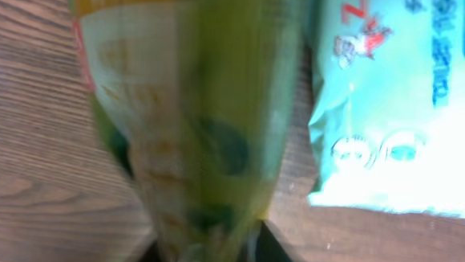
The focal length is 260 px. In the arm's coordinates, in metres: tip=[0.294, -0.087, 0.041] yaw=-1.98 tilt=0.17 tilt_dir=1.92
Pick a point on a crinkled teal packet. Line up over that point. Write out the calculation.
Crinkled teal packet: at (387, 124)
Spot straight below the gripper: (219, 157)
Gap right in the picture ≈ 0.057 m
Gap up in the picture ≈ 0.040 m
Picture right, in the arm's axes = (cos(yaw), sin(yaw)) = (cos(-1.98), sin(-1.98)) = (-0.398, -0.917)
Picture up, in the arm's axes = (-sin(yaw), cos(yaw)) = (0.917, -0.398)
Move = gap right × picture right + gap up × picture up = 0.057 × (-0.398, -0.917) + 0.040 × (0.917, -0.398) = (0.014, -0.068) m
Goal = tip + move = (0.294, -0.087) + (0.014, -0.068) = (0.308, -0.155) m
Length of the move = √(0.014² + (-0.068)²) = 0.069 m
Lined up to begin with (within 0.02 m)? 0.069 ≥ 0.02, so no
